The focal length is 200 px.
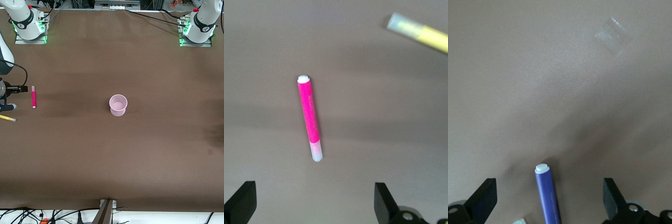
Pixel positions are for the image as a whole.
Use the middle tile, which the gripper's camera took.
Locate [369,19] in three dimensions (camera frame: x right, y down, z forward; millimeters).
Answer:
(36, -100, 218)

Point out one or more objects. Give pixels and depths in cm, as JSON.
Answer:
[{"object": "yellow pen", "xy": [442, 39], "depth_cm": 22.1}]

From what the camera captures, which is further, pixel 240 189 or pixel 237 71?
pixel 237 71

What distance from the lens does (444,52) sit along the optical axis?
0.756ft

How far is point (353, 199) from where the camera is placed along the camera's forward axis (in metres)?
0.35

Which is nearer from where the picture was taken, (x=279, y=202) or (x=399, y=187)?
(x=399, y=187)

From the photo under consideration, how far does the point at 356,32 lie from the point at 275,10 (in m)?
0.09

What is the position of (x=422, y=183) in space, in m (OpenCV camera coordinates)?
(0.142, 0.118, 0.332)

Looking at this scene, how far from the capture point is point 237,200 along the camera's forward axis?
0.390ft

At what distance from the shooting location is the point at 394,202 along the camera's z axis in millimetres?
120

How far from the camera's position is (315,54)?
0.777 ft

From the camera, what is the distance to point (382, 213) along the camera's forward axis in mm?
126

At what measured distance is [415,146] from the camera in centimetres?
29.6

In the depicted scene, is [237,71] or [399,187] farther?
[399,187]

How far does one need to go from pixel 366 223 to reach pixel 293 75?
315 mm

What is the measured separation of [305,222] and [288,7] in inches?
14.73

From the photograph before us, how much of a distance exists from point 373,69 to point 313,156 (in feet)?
0.51

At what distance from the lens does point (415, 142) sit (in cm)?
29.2
